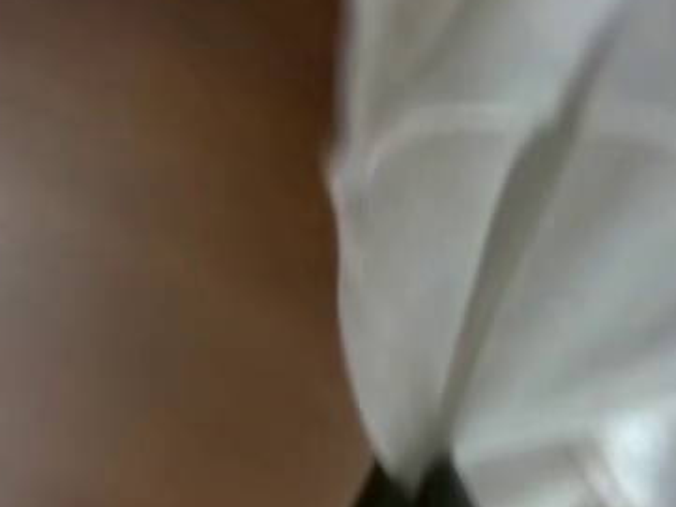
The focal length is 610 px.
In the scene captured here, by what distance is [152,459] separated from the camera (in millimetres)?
159

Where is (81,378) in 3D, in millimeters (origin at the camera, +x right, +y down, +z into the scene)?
(-60, 30, 152)

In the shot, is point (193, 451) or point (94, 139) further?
point (193, 451)

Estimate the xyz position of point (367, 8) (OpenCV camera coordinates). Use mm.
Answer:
(6, -46, 114)

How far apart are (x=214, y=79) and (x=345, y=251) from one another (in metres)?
0.04

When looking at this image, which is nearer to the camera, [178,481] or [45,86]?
[45,86]

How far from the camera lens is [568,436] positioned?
0.485 feet

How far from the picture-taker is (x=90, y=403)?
15.5 cm

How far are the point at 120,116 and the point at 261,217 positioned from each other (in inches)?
1.31

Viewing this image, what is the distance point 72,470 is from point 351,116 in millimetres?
116

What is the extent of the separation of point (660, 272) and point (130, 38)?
120 mm

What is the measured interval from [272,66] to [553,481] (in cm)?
12.3

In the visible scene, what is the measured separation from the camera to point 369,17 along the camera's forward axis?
0.376 ft

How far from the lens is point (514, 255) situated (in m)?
0.13

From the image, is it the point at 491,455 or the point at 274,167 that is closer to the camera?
the point at 274,167

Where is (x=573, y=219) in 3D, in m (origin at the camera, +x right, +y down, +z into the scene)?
(0.051, -0.007, 0.126)

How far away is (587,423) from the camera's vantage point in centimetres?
14.6

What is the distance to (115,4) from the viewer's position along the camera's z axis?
11.9cm

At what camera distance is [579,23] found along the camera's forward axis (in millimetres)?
110

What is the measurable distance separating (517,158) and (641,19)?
3.5cm

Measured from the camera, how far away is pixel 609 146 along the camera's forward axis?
0.12 m
